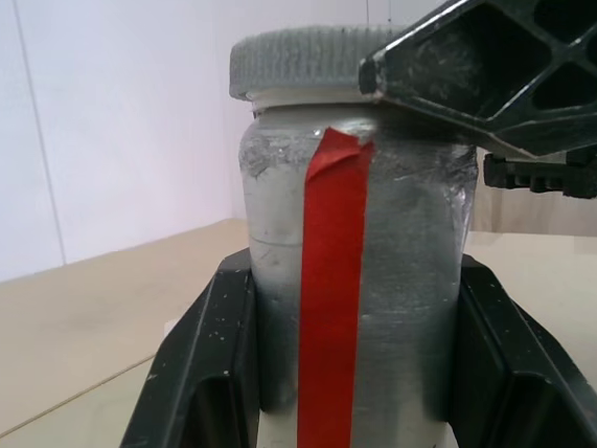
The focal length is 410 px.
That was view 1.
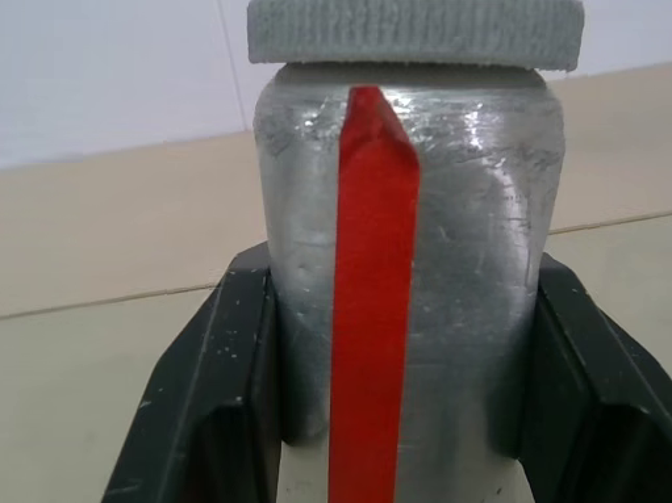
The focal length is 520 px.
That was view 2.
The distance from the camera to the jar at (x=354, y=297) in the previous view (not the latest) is 6.3 cm.
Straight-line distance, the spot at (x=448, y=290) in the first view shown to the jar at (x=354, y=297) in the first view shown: 1.7 cm.
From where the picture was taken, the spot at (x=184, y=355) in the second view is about 6.3 cm away.
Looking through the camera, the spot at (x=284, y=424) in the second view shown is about 7.6 cm away.
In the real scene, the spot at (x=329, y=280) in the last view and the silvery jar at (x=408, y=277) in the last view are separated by 1.0 cm, point to point.
